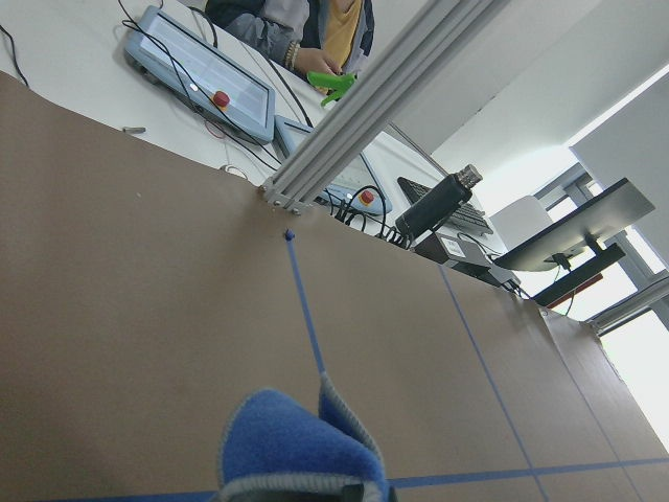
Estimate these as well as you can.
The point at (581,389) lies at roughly 110.2 cm from the camera.
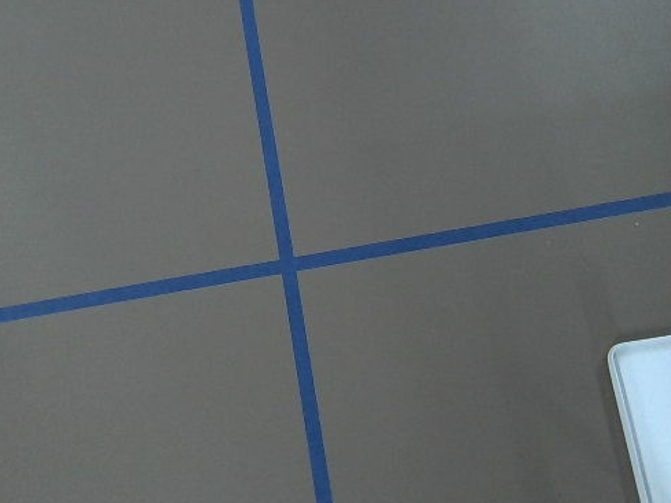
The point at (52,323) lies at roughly 42.9 cm from the camera.
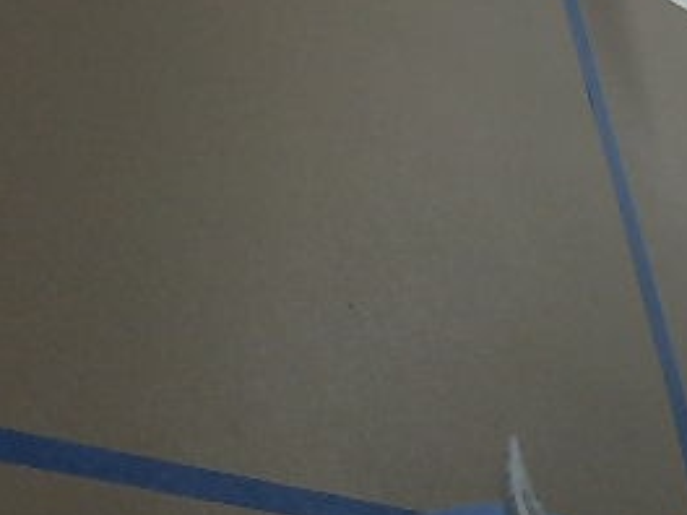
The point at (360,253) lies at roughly 47.2 cm from the camera.
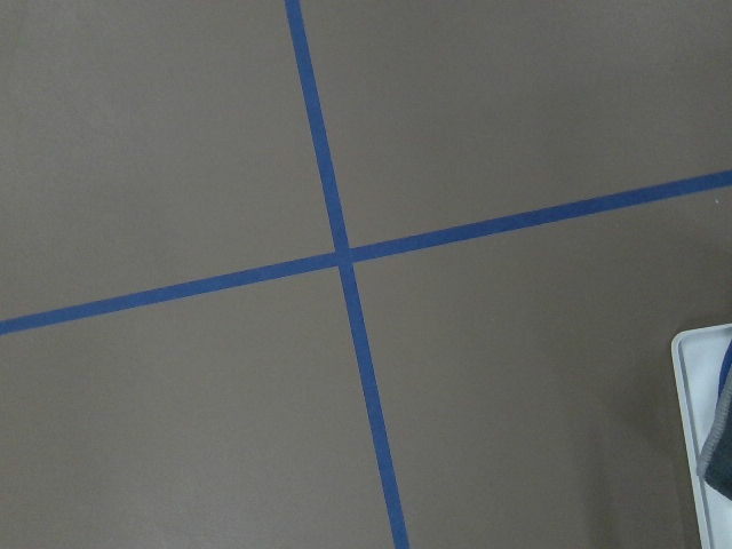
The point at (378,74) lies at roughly 36.1 cm from the camera.
